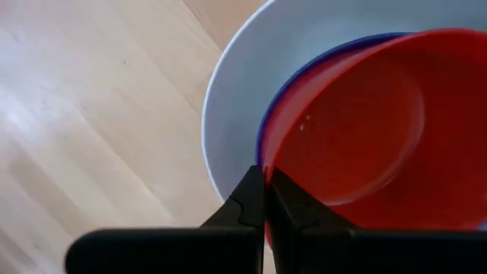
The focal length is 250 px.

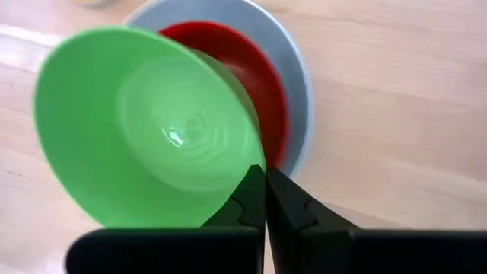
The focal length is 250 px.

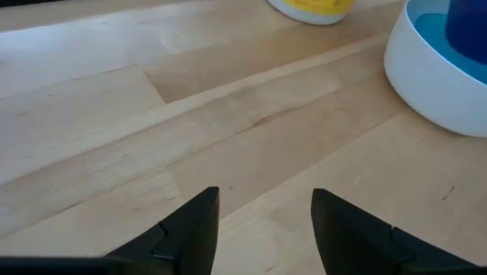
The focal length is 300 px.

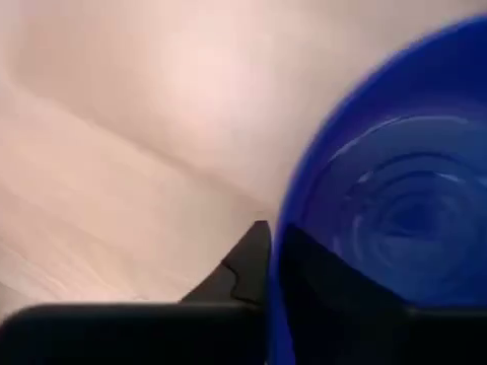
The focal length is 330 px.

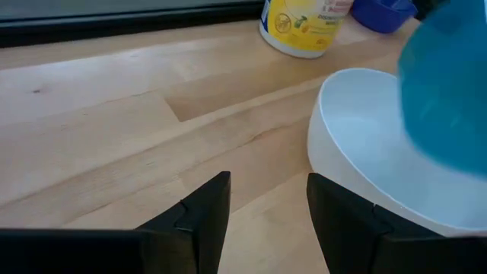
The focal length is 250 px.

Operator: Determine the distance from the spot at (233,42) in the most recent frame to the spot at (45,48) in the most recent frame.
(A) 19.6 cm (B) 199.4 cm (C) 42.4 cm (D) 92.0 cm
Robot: (A)
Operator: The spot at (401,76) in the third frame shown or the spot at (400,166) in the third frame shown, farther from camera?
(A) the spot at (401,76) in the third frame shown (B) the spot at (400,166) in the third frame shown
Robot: (A)
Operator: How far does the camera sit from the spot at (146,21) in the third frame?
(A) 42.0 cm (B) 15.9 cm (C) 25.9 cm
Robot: (C)
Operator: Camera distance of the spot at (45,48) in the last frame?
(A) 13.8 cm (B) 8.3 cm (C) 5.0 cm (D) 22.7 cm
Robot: (D)
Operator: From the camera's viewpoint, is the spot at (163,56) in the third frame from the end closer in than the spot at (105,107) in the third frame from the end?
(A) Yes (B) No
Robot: (B)
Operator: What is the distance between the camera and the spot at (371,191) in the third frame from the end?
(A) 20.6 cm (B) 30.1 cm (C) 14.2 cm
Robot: (A)
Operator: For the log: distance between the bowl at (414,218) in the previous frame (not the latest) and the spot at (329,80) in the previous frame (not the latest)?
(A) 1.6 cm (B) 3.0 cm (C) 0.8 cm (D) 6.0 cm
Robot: (D)
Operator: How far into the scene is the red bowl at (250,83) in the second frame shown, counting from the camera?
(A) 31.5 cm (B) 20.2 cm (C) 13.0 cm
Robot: (B)
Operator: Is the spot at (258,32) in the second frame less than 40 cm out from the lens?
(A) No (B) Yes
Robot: (B)
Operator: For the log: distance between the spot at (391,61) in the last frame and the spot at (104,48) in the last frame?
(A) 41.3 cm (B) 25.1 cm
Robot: (A)
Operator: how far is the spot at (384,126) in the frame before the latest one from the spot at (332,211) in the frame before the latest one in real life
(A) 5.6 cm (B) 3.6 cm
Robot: (B)
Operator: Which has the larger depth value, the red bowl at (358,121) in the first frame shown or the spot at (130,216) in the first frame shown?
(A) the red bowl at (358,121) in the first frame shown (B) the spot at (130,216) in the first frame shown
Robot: (B)
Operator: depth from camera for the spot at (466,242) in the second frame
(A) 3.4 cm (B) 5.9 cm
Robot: (A)
